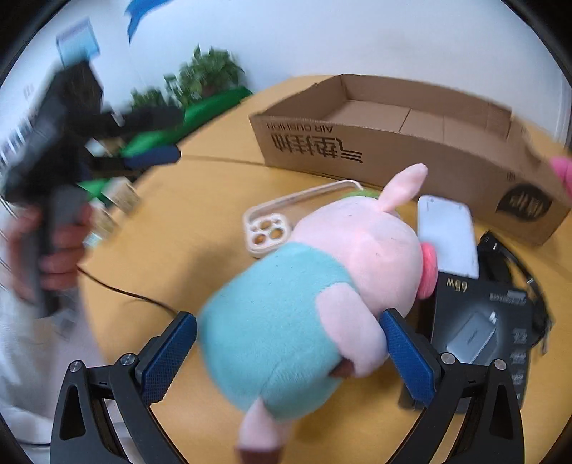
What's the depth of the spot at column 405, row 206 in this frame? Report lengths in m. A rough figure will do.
0.20m
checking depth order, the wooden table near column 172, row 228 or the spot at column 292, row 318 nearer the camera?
the spot at column 292, row 318
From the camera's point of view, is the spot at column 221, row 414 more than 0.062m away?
yep
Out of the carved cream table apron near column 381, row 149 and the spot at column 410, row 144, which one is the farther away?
carved cream table apron not found
